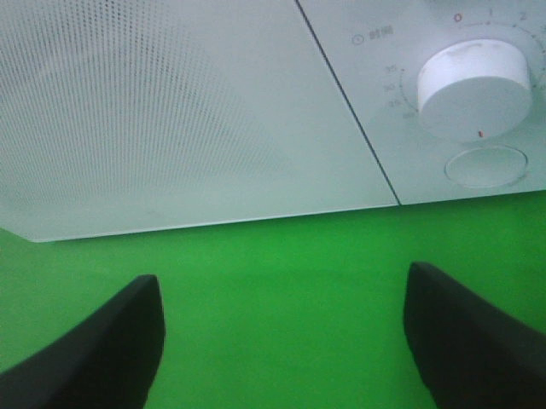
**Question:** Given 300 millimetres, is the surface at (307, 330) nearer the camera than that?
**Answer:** Yep

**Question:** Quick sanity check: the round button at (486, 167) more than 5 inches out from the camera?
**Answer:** Yep

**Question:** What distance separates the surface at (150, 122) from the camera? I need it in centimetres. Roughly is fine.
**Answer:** 21 centimetres

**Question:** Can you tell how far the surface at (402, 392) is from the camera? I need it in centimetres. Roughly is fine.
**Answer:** 22 centimetres

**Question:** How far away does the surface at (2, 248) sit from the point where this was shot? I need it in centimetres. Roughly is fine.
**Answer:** 44 centimetres

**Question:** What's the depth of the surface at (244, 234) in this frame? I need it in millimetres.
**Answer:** 314 millimetres

